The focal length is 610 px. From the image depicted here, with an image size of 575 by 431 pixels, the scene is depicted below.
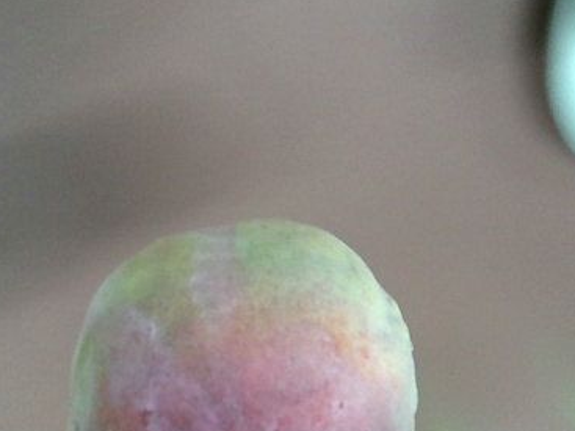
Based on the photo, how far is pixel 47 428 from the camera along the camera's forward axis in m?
0.447

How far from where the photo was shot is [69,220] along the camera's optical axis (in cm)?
34.9

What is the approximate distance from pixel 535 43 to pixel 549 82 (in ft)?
0.087

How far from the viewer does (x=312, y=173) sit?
1.172 ft

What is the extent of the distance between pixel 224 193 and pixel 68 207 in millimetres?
89

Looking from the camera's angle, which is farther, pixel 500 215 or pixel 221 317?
pixel 500 215

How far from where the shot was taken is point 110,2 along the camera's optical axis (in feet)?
0.942

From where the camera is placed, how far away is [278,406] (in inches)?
4.50

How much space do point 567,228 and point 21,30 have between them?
0.354m

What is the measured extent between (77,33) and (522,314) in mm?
362

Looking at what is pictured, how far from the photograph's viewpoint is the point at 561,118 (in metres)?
0.355

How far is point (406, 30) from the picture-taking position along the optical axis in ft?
1.041

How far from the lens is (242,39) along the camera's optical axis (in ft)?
1.006

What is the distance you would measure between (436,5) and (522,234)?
0.576 feet

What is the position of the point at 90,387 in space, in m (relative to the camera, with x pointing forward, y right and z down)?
(0.123, -0.041, 0.036)

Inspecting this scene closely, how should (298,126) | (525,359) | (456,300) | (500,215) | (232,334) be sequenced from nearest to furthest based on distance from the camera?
(232,334) < (298,126) < (500,215) < (456,300) < (525,359)

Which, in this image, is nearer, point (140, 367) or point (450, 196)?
point (140, 367)

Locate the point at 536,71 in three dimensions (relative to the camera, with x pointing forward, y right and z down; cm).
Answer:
(34.2, 13.9, -8.0)

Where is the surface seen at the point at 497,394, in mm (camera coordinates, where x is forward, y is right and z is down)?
(510, 180, 153)

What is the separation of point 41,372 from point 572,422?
18.40 inches

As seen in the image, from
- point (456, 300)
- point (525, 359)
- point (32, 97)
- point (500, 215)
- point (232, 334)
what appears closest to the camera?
point (232, 334)

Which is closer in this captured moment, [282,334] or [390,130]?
[282,334]

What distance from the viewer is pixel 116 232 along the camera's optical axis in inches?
14.14
